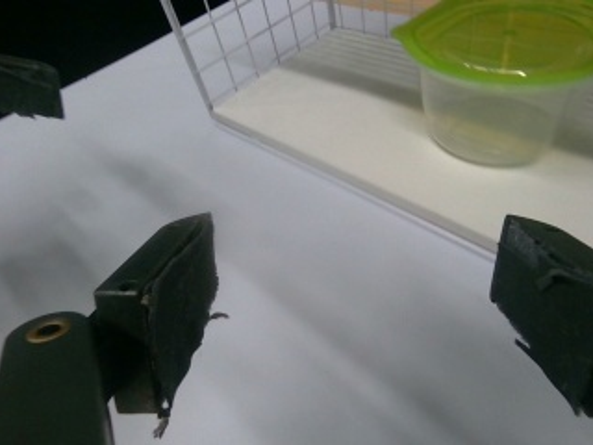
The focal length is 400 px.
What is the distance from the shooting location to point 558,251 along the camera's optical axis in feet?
0.243

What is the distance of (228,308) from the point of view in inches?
8.30

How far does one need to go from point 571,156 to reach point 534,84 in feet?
0.223

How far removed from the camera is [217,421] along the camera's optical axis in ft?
0.568

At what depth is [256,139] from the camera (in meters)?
0.297

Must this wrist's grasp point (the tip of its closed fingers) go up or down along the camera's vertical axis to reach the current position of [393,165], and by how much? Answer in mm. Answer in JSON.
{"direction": "up", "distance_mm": 40}

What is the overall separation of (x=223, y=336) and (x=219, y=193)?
10.6 centimetres

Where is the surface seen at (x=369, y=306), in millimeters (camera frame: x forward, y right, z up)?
(194, 36, -41)

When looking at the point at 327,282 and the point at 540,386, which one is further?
the point at 327,282

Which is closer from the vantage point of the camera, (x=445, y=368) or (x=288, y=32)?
(x=445, y=368)

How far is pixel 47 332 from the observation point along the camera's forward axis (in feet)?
0.215

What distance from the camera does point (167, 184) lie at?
0.958 ft

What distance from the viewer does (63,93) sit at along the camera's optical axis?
433 mm

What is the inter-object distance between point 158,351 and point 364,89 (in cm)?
26.9

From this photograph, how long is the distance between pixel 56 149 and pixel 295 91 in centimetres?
21.4

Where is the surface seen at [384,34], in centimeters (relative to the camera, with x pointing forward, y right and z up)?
(35.2, 7.8, 16.7)

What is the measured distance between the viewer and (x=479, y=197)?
208mm

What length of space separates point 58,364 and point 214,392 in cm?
13.6

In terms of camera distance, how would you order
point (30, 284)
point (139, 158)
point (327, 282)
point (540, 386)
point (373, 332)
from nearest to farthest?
point (540, 386) → point (373, 332) → point (327, 282) → point (30, 284) → point (139, 158)

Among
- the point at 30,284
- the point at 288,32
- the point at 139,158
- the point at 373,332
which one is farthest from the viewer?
the point at 288,32

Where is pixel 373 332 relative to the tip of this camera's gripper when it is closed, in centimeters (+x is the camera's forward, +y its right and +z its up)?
(7.4, 2.2, -4.5)

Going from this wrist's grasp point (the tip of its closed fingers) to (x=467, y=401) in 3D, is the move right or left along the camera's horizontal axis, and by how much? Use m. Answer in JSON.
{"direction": "right", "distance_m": 0.055}

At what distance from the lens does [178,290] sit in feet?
0.250

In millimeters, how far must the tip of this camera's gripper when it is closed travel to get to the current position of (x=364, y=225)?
121

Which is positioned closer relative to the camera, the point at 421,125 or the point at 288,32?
the point at 421,125

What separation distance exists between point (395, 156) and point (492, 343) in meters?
0.120

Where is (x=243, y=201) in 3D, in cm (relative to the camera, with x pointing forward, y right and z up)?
(26.4, -3.4, 1.4)
